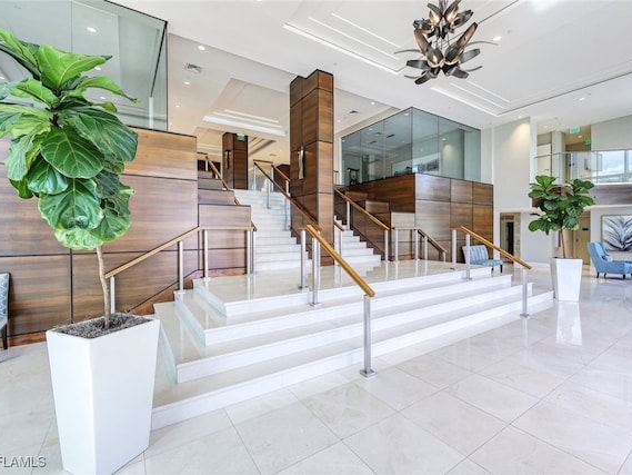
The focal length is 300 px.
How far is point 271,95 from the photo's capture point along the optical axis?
8415 mm

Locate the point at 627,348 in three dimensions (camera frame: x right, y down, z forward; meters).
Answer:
(3.73, 1.33, 3.49)

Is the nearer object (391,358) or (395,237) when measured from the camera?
(391,358)

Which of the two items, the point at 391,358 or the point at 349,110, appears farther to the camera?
the point at 349,110

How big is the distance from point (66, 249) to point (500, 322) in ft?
20.3

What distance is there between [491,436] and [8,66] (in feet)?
21.7

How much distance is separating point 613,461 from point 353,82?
7.54 metres

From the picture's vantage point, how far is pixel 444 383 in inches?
107

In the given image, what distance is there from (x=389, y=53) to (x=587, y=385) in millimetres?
6262

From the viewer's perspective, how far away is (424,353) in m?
3.41

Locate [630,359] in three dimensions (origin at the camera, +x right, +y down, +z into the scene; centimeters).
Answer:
(344, 134, 319)

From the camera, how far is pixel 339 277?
5.08 m

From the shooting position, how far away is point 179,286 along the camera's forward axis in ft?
15.7

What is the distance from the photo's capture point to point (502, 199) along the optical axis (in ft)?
34.3

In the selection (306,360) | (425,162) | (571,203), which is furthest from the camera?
(425,162)

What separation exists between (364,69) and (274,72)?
2.04 m

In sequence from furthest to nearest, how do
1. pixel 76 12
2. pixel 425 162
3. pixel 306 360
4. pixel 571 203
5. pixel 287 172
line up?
pixel 287 172 > pixel 425 162 > pixel 571 203 > pixel 76 12 > pixel 306 360

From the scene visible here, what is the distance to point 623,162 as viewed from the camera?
925cm

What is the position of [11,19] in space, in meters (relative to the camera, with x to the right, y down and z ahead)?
(-4.09, -2.93, 4.17)

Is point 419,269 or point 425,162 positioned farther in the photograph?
point 425,162

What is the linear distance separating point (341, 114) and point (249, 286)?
7.49 meters

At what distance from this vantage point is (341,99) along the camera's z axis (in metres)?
8.65

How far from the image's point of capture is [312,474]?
1.76 meters
